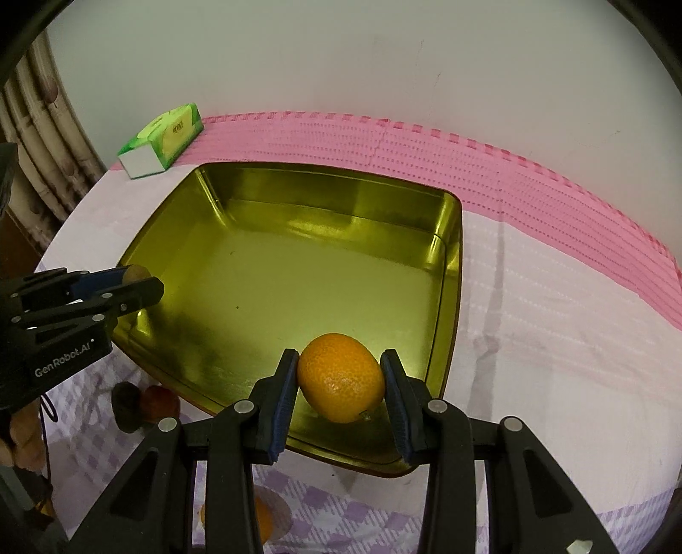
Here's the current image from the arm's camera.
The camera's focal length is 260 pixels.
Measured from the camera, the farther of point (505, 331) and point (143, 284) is point (505, 331).
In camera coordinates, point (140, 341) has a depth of 7 inches.
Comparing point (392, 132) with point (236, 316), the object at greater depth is point (392, 132).
